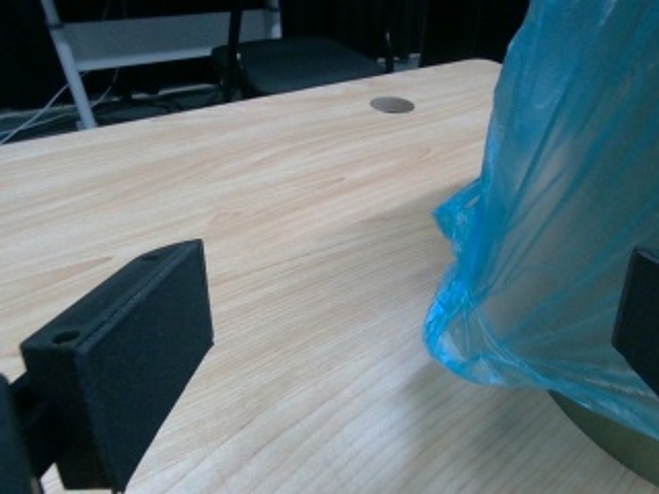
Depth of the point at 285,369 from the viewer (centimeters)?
21.9 centimeters
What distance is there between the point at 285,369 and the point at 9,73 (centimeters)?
204.8 centimeters
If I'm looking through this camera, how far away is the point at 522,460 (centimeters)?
18.2 centimeters
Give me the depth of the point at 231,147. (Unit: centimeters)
40.2 centimeters
